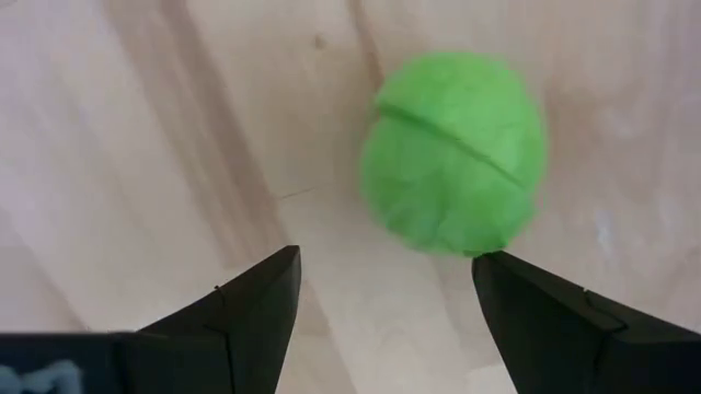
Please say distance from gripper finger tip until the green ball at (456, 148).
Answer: ~4.2 centimeters
